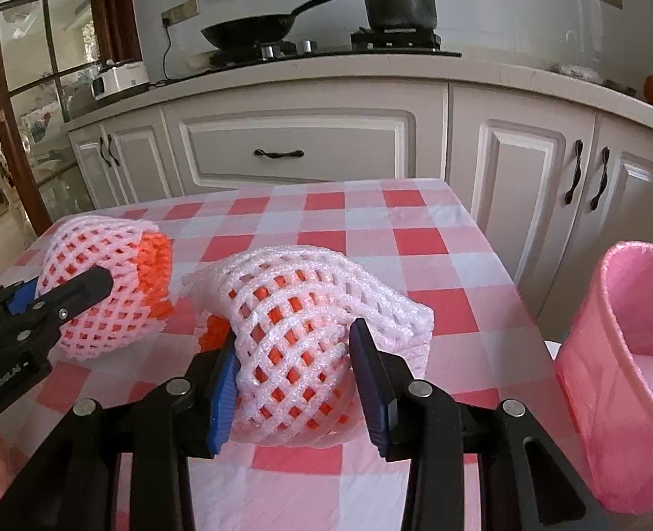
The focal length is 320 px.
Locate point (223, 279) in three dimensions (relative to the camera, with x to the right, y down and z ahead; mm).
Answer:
(-38, 5, 115)

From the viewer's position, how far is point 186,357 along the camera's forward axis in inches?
9.61

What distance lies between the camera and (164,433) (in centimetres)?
6.0

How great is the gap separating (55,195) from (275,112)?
53.90 inches

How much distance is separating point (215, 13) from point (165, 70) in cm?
44.2

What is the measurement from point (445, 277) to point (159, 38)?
1.724m

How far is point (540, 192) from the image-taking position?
50.6cm

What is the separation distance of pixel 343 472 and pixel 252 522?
0.065 metres

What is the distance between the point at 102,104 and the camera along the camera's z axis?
3.498 ft

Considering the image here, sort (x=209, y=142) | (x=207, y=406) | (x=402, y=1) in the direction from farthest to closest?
(x=209, y=142) > (x=402, y=1) > (x=207, y=406)

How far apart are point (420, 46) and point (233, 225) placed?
2.008 ft

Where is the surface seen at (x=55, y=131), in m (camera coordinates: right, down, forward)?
(-1.349, -0.664, 1.055)

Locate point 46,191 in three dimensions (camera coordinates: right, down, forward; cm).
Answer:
(-139.0, -35.5, 109.9)

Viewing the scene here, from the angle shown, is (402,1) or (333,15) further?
(333,15)

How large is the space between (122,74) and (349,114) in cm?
118.4

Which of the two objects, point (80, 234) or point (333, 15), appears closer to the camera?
point (80, 234)

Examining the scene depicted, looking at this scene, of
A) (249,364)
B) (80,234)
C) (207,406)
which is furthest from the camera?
(80,234)

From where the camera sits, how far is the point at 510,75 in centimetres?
39.0

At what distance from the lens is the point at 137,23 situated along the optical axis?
112.2cm

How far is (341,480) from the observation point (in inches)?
6.45

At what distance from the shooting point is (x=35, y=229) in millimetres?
1056

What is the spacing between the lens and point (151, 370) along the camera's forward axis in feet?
0.761

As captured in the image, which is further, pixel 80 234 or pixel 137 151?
pixel 137 151
